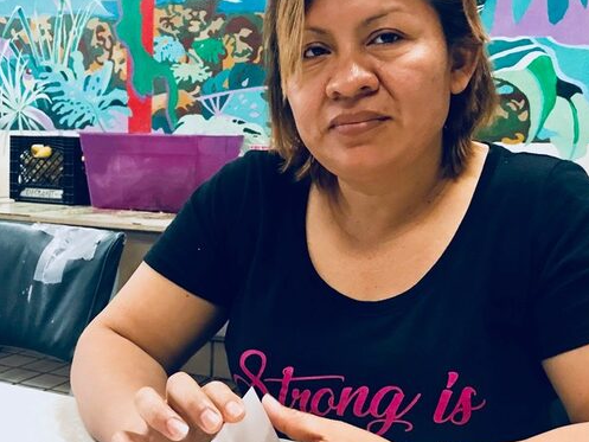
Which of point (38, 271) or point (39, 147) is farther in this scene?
point (39, 147)

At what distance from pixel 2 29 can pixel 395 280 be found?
121 inches

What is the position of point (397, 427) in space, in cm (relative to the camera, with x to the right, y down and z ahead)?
(14, 28, 93)

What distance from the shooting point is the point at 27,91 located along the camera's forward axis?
130 inches

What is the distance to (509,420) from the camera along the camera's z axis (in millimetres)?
921

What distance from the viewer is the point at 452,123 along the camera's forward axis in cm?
106

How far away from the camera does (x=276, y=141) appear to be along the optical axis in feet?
3.81

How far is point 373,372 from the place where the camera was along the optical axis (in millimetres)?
922

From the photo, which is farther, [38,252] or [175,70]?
[175,70]

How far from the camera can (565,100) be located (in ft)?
7.76

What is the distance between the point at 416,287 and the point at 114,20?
8.40ft

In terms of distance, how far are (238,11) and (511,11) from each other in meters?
1.10

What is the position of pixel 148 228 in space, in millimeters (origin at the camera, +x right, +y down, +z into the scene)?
(-488, 23, 2249)

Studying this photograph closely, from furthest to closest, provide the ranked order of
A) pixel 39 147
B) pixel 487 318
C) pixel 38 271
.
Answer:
pixel 39 147
pixel 38 271
pixel 487 318

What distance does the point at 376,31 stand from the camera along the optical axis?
2.97 ft

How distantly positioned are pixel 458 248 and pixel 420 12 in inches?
12.8

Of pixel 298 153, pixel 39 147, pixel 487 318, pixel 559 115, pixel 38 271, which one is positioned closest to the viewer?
pixel 487 318

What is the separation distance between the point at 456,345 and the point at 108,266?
2.64ft

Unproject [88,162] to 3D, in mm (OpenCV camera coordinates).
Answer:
(-812, -229, 2638)

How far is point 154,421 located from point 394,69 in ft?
1.74

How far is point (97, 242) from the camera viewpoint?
1.43 meters

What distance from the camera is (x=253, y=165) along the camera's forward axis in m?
1.17

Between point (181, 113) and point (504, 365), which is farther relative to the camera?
point (181, 113)
